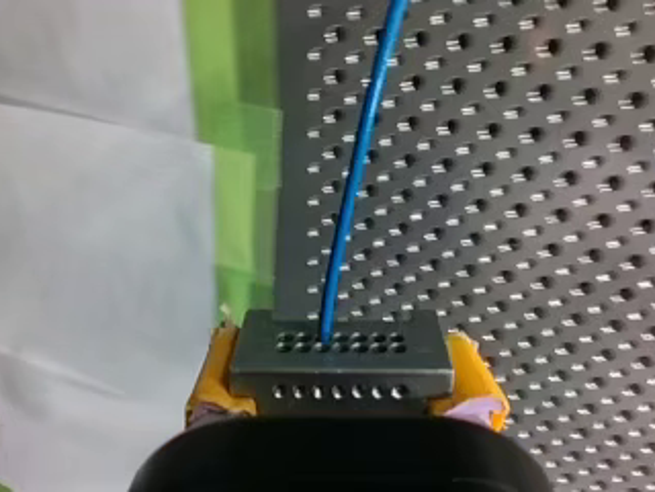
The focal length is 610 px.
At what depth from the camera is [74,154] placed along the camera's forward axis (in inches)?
15.58

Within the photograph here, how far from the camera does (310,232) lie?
365 millimetres

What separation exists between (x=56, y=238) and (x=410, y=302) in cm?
25.8

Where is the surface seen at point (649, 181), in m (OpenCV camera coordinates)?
(0.152, -0.030, 0.293)

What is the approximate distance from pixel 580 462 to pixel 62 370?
409 millimetres

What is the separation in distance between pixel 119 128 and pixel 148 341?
0.167 m

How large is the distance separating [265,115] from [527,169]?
0.141 metres

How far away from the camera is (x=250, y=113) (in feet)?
1.113

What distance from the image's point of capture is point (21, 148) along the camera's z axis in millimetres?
407

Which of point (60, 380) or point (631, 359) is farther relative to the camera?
point (60, 380)

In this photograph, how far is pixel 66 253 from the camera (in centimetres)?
44.8

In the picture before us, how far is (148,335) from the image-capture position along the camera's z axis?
458 mm

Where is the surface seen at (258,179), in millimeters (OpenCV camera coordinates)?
(-40, -38, 357)

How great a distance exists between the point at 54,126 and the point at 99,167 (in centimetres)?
3.6

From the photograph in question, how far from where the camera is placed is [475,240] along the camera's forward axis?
337mm

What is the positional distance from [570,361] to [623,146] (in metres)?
0.128

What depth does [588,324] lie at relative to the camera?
13.26 inches

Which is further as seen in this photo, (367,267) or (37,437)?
(37,437)

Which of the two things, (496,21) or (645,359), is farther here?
(645,359)

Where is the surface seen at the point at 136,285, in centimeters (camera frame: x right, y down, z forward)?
(-13.6, 2.8, 43.8)

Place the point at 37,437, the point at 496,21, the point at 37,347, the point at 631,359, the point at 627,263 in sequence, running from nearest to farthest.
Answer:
the point at 496,21
the point at 627,263
the point at 631,359
the point at 37,347
the point at 37,437

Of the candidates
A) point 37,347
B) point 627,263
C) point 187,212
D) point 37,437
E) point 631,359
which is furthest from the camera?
point 37,437

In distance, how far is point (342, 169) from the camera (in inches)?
13.32
